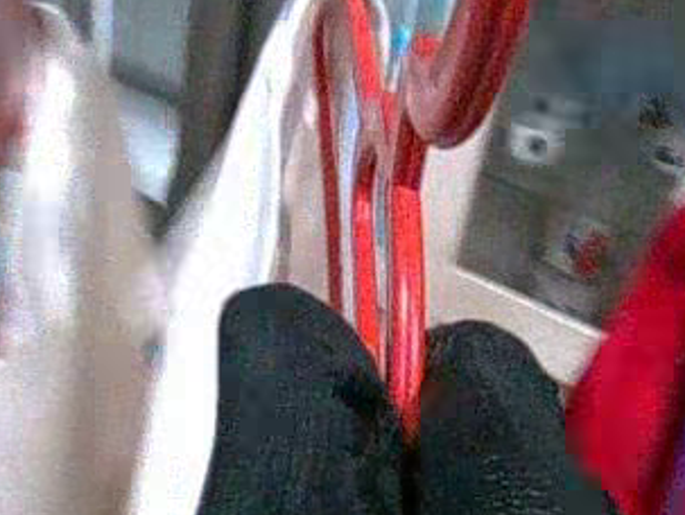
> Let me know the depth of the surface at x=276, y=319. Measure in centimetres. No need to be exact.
About 8 centimetres
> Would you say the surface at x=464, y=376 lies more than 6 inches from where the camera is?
No
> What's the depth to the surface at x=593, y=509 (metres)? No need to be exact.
About 0.07 metres
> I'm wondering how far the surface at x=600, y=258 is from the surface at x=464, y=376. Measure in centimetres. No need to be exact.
About 82 centimetres
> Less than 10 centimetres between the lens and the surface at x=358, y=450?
Yes
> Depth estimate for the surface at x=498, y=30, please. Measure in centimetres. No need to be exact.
About 7 centimetres
